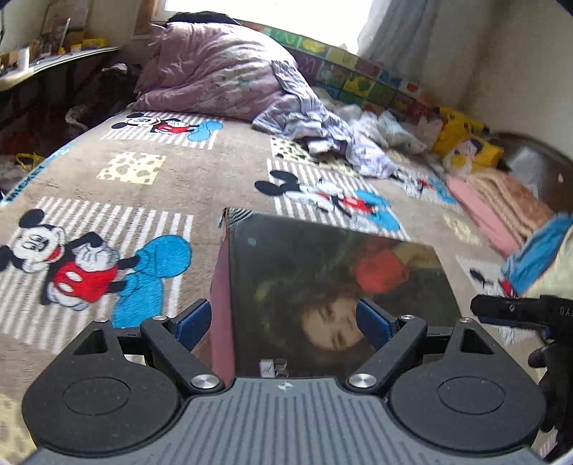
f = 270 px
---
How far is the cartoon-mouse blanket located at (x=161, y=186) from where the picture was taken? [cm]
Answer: 50.3 cm
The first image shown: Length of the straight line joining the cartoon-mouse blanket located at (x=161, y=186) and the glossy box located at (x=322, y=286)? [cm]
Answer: 43.1 cm
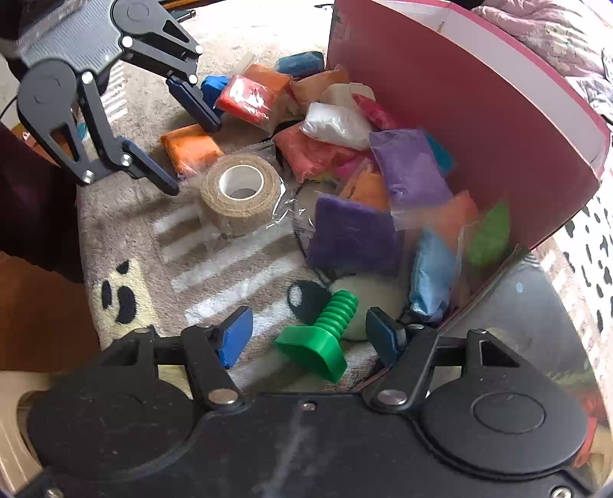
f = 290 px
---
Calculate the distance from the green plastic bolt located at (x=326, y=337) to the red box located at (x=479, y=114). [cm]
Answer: 17.5 cm
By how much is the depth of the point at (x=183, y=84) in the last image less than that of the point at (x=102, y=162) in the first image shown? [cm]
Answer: 33.9 cm
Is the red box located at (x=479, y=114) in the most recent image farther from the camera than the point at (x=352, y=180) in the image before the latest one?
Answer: nope
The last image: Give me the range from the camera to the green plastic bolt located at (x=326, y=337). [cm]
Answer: 13.1 cm
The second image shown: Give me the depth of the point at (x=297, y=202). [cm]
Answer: 19.9 cm
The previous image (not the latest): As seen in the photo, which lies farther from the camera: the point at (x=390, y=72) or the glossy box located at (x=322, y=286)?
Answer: the point at (x=390, y=72)
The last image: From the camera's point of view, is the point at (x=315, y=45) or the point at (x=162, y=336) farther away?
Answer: the point at (x=315, y=45)
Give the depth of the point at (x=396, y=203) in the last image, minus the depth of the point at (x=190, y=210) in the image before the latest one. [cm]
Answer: -31.6 cm
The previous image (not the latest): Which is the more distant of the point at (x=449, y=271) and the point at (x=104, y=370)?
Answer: the point at (x=449, y=271)
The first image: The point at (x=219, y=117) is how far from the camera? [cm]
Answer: 89.8 cm
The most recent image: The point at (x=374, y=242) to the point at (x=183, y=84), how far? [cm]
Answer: 17.8 cm
